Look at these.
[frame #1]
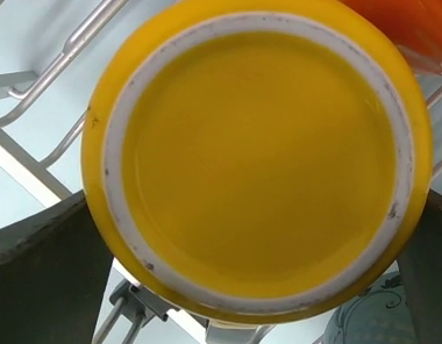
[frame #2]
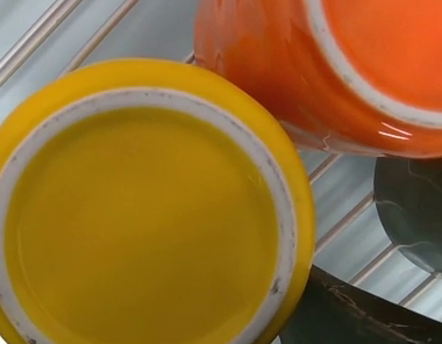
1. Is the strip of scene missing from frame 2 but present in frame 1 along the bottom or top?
Bottom.
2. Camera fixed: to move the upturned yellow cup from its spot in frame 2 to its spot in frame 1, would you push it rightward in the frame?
Yes.
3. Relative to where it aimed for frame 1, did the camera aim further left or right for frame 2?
Right.
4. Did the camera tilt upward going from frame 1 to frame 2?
Yes.
